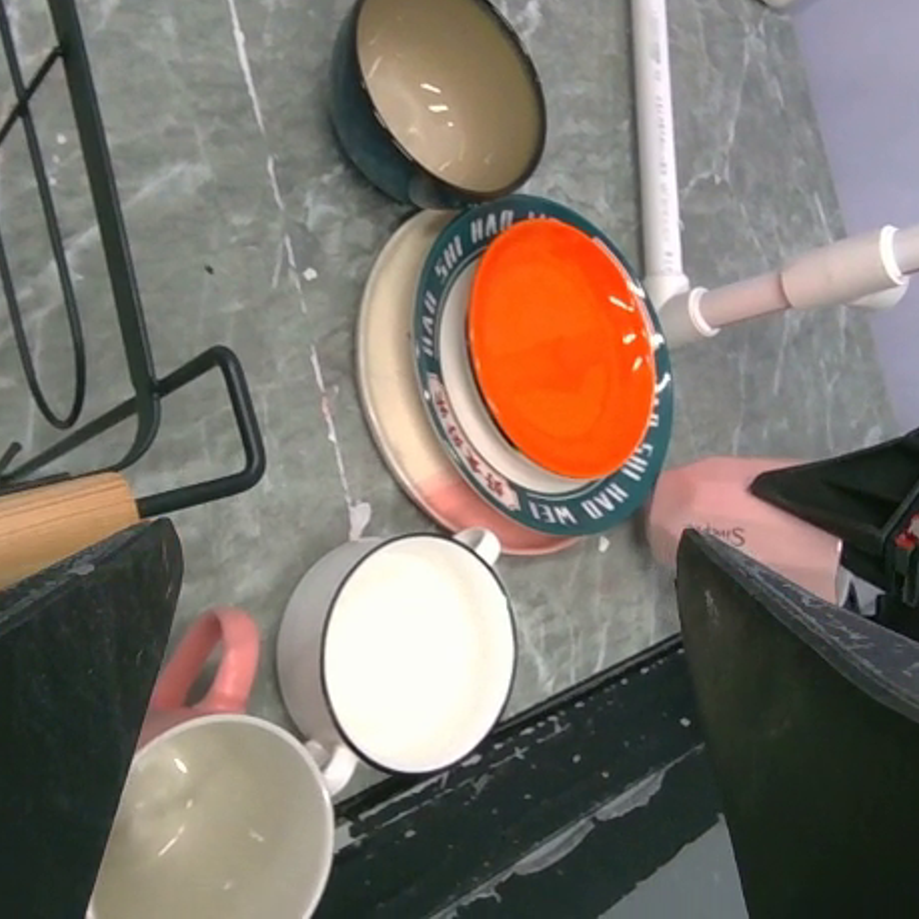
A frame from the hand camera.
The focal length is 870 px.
State the position of the white mug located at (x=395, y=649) relative to the fingertips of the gripper as x, y, z values in millimeters, with the camera axes being x right, y down, z forward. -> (-24, 78, 252)
